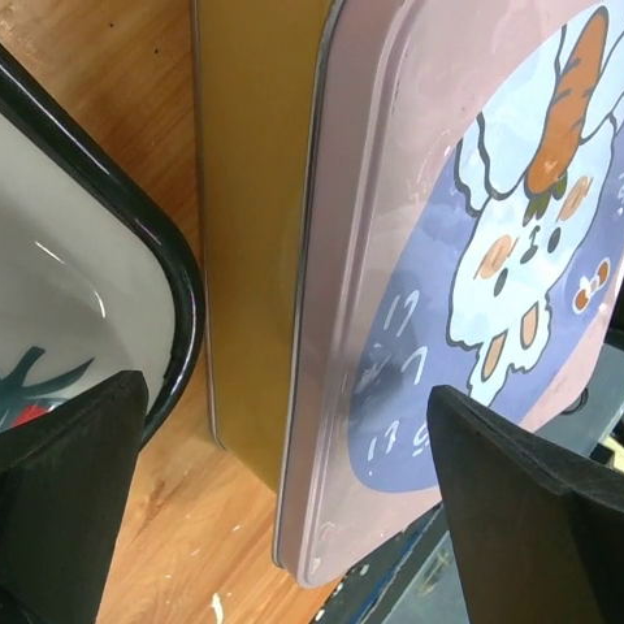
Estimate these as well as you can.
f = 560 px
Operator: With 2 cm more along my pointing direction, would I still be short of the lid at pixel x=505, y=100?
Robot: Yep.
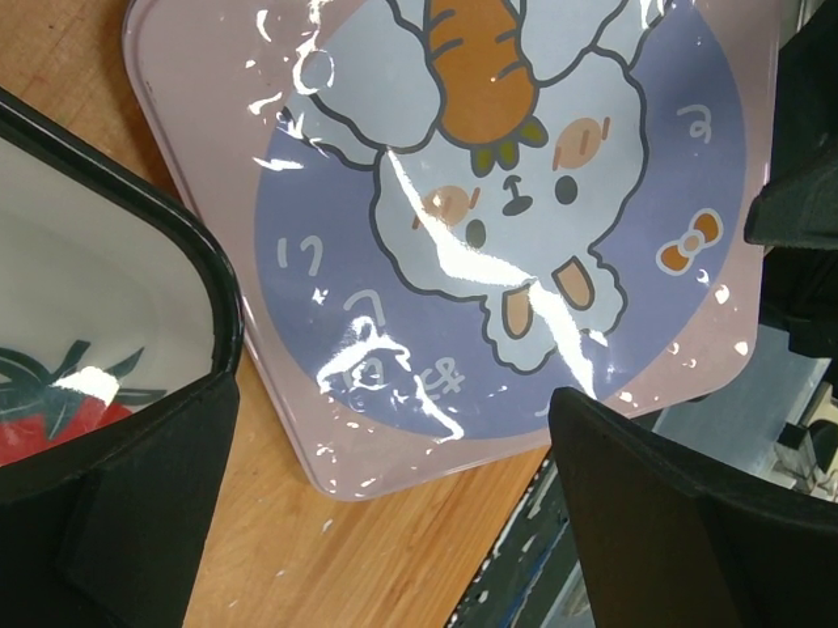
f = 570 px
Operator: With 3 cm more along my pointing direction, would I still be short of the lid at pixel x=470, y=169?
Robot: Yep.
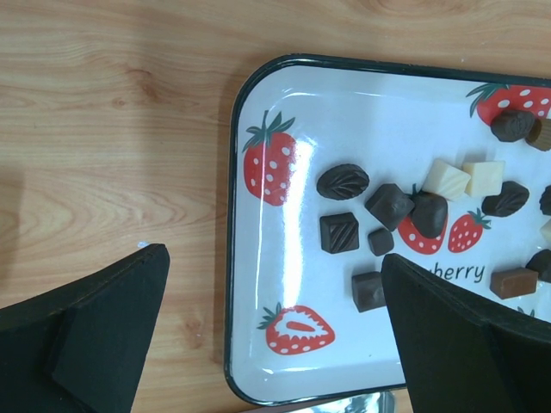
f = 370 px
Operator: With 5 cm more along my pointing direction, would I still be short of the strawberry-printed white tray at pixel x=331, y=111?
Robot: Yep.
